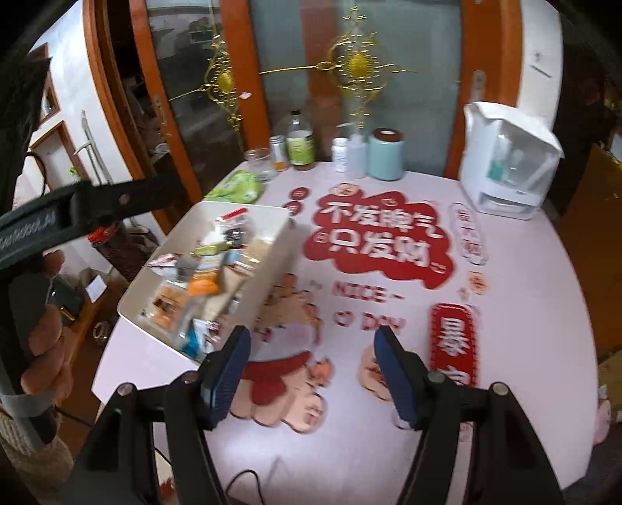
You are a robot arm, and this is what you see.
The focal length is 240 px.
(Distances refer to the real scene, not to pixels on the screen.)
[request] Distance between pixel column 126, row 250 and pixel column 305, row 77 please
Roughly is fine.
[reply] 132 centimetres
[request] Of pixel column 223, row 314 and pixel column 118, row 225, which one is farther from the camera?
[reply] pixel column 118, row 225
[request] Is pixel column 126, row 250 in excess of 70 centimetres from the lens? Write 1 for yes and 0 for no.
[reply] 1
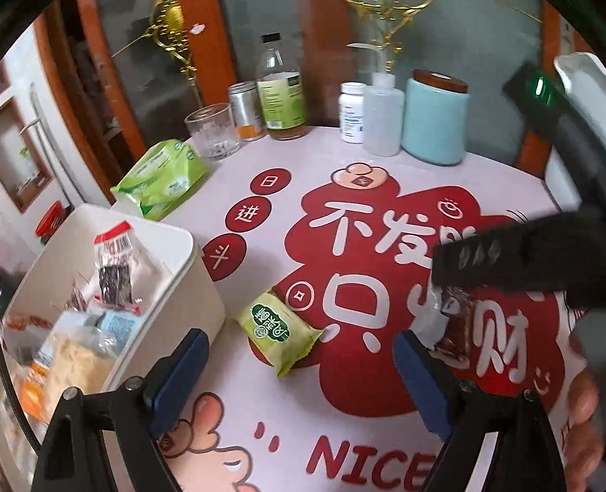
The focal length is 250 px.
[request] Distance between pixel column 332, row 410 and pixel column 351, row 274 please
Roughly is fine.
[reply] 12 centimetres
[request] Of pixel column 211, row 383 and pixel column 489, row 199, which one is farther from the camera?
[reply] pixel column 489, row 199
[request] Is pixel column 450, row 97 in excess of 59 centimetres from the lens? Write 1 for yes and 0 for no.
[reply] 0
